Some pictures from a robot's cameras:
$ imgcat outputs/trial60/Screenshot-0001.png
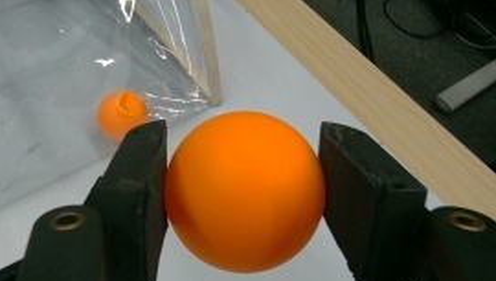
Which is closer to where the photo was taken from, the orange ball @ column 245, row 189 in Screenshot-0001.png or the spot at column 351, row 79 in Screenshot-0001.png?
The orange ball @ column 245, row 189 in Screenshot-0001.png
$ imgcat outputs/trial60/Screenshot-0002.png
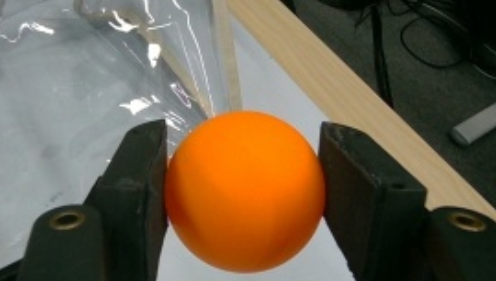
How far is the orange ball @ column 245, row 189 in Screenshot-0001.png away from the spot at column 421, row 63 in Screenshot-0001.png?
1568mm
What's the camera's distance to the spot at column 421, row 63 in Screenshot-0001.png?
1492mm
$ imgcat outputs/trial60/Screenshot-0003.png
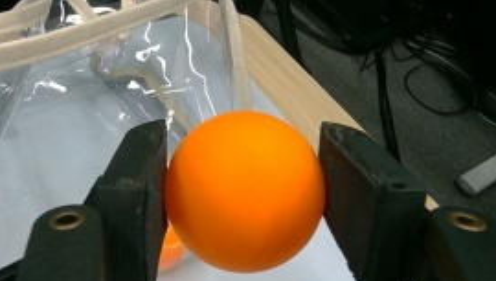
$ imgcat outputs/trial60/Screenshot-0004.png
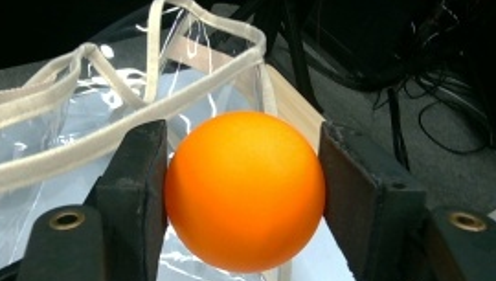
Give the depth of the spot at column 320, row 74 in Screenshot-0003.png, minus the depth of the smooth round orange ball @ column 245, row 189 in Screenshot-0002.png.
1482mm
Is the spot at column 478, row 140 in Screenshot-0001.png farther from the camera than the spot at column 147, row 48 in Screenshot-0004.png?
Yep
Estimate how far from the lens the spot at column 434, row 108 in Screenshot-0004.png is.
1705mm
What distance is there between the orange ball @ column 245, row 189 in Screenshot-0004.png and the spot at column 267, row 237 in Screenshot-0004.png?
11mm
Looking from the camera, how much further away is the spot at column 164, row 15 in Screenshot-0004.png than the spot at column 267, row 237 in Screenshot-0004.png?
279mm
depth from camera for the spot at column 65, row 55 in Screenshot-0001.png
354mm
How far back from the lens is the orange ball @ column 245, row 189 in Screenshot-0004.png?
85mm
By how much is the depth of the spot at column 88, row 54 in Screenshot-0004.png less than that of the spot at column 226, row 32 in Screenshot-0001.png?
146mm
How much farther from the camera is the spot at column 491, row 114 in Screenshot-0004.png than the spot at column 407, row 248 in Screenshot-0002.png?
1490mm
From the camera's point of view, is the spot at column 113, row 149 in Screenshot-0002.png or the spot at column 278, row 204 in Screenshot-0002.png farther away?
The spot at column 113, row 149 in Screenshot-0002.png
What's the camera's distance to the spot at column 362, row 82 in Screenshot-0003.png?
1597mm
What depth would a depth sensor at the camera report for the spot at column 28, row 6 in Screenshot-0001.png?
374mm
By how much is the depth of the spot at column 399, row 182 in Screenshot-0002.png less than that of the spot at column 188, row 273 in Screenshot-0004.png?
254mm
